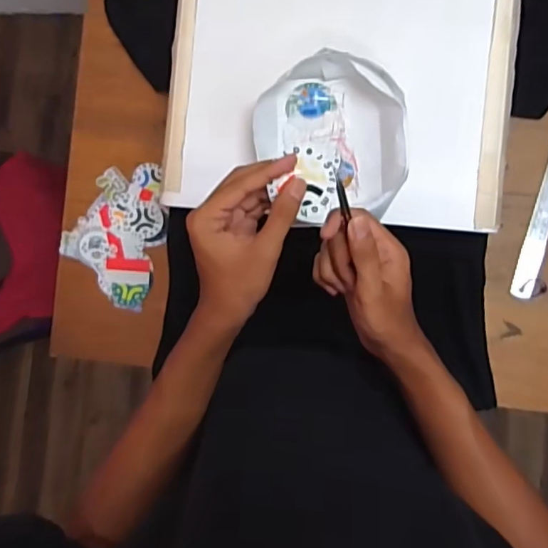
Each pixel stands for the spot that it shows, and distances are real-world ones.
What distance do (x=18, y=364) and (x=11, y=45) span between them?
3.420ft

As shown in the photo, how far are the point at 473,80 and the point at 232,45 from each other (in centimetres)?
28.7

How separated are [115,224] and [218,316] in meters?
0.42

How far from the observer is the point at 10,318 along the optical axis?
106.9 cm

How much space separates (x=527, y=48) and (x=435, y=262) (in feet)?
1.14

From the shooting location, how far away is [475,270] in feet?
2.23

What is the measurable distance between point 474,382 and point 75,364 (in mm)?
1262

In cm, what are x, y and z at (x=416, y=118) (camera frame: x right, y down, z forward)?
(16.8, -18.5, 59.1)

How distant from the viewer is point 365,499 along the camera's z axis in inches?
17.97

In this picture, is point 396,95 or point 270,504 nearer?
point 270,504

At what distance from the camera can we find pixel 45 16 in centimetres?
162.9

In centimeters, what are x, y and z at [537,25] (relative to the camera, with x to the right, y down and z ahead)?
(37.6, -35.6, 70.9)

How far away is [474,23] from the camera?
567 mm

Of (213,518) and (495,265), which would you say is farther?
(495,265)

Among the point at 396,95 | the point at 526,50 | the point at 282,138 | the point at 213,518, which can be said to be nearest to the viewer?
the point at 213,518

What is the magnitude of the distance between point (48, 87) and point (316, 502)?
5.463 feet

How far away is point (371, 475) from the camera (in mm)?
460

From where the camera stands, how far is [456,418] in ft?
1.45

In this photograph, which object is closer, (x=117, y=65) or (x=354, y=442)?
(x=354, y=442)

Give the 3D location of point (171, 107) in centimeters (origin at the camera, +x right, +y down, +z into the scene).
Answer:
(-12.8, -20.8, 61.0)

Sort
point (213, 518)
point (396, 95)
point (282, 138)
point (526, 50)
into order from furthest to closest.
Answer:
point (526, 50) > point (282, 138) > point (396, 95) > point (213, 518)

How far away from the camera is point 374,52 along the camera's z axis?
58.9 centimetres

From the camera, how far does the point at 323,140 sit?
58.5 centimetres
